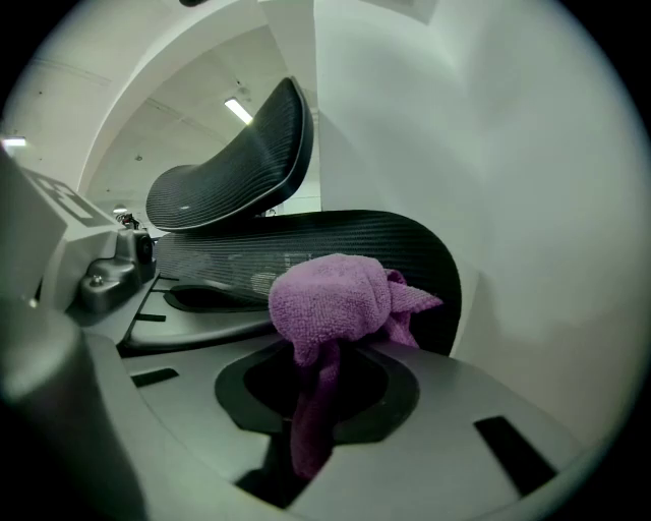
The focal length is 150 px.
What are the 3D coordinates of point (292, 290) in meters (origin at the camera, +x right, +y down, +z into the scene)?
(-0.017, 0.019, 0.081)

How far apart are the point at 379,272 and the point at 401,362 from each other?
5.3 cm

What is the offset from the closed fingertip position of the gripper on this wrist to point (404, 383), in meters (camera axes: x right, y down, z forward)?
(0.039, -0.003, -0.061)

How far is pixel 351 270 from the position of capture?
92mm

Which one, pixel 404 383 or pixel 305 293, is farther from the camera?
pixel 305 293

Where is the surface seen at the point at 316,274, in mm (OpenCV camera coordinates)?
(-4, 11, 91)

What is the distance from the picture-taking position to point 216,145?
9.285 feet

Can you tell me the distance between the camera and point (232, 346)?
69mm

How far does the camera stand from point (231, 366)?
52 millimetres

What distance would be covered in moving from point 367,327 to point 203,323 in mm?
89

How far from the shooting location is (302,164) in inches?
3.59

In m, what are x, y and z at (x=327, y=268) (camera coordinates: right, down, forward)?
(0.002, 0.008, 0.094)

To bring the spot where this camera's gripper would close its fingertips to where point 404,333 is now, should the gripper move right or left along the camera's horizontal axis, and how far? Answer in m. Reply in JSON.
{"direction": "right", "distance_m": 0.062}

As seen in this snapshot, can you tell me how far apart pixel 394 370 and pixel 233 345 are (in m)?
0.08

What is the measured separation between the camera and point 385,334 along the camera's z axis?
0.09 m

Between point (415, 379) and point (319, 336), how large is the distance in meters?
0.05

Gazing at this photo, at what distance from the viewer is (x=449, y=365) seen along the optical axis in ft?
0.16

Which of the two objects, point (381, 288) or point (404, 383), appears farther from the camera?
point (381, 288)

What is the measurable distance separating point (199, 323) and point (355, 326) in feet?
0.27

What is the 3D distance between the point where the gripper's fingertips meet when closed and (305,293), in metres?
0.04

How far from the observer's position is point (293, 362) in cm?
8.0

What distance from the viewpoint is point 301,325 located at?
77 mm
